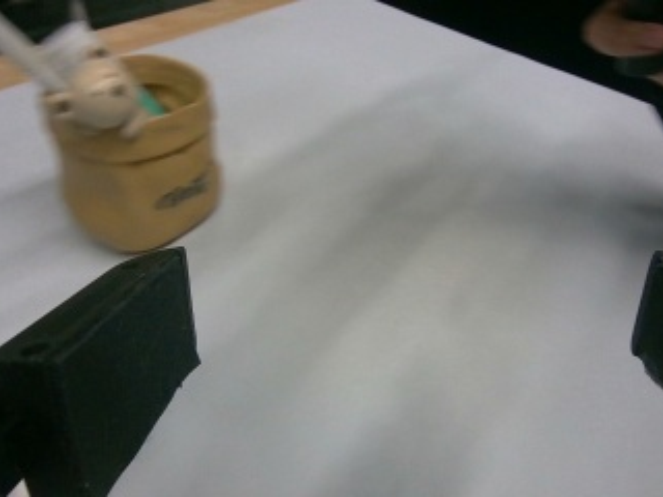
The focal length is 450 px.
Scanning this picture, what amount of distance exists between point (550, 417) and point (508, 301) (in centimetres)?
7.0

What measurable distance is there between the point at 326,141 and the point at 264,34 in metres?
0.205

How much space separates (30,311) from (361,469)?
173mm

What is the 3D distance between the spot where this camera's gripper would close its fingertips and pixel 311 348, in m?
0.124

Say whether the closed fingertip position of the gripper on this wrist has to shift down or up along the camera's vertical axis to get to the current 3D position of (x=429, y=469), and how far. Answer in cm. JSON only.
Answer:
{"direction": "down", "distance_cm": 8.7}

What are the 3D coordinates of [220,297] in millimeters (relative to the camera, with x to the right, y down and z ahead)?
(-58, 26, 243)

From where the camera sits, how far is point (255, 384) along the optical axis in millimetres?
211

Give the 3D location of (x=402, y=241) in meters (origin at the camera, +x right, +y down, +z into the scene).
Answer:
(0.046, -0.005, 0.284)

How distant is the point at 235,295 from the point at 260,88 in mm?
229

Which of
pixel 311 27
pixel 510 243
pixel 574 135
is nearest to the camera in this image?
pixel 510 243

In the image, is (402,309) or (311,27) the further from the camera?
(311,27)

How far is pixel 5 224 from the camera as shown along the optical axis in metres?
0.265

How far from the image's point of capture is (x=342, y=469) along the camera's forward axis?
0.187 meters

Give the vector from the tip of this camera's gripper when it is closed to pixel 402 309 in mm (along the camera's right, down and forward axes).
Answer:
(20, 26, 135)

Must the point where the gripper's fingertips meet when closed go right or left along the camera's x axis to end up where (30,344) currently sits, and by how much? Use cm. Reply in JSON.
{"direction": "left", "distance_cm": 5.8}

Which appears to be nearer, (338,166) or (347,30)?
(338,166)

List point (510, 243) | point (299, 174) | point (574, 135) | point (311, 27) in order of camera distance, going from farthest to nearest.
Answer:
point (311, 27) → point (574, 135) → point (299, 174) → point (510, 243)

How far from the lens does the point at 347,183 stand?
320 millimetres

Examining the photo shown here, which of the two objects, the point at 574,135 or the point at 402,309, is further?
the point at 574,135

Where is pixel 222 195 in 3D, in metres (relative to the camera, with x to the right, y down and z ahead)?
(-0.070, -0.034, 0.299)

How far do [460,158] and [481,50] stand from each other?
243mm

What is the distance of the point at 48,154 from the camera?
312 mm

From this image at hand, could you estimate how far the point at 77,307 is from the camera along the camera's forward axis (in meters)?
0.070

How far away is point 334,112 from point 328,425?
0.884 feet

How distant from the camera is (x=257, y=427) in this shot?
0.645ft

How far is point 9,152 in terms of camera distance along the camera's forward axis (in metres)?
0.310

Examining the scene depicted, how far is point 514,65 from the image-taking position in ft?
1.646
